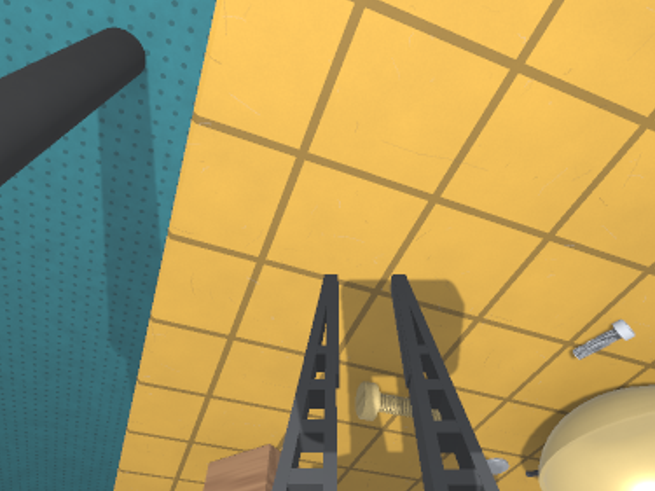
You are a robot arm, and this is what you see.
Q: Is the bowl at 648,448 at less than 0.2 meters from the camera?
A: no
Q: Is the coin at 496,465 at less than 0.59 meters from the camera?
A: yes
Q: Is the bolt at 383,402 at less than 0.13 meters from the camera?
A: no
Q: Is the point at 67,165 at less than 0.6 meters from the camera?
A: no
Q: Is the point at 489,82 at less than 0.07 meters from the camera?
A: no
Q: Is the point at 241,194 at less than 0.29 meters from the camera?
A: yes
